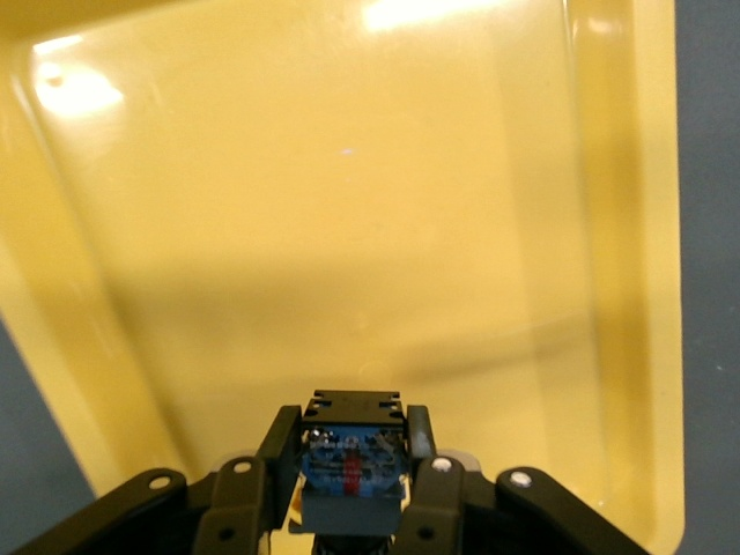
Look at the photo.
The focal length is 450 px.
- estimated depth of point x=271, y=419: 223 mm
- camera range to point x=95, y=427: 189 mm
- point x=359, y=466 depth from viewpoint: 132 mm
- depth order point x=38, y=509 vs point x=370, y=265 - farther: point x=38, y=509
- measured distance point x=370, y=265 to point x=38, y=509: 224 mm
- point x=382, y=335 camera distance: 212 mm
- point x=495, y=309 range from camera: 210 mm
- Euclidean point x=359, y=466–point x=495, y=309: 108 mm
